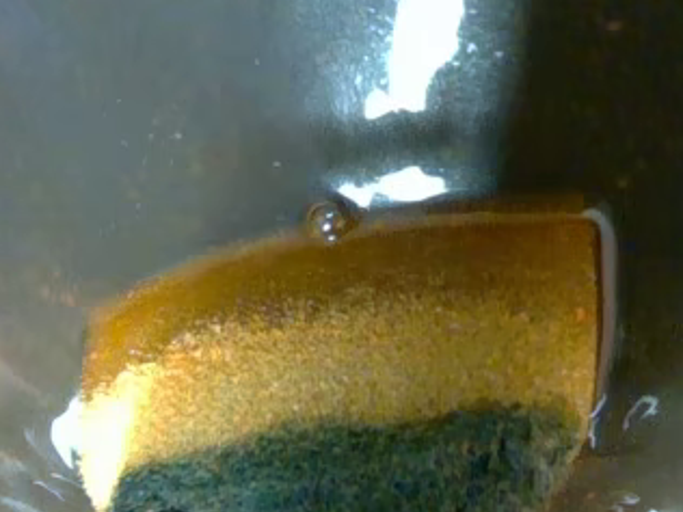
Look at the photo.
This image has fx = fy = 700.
3D dist the wet sponge @ [353, 379] to the point at [238, 439]: 1.4 cm
lens-to-point at [130, 256] distance: 8.4 cm
camera range to the wet sponge @ [353, 379]: 7.2 cm
viewer distance to the point at [81, 83]: 7.7 cm
viewer distance to the point at [238, 439]: 7.5 cm
distance from the point at [530, 396] to the point at [81, 83]: 5.7 cm
the point at [532, 413] distance to camera: 6.8 cm
distance from the point at [407, 467] to the point at [565, 400]: 1.7 cm
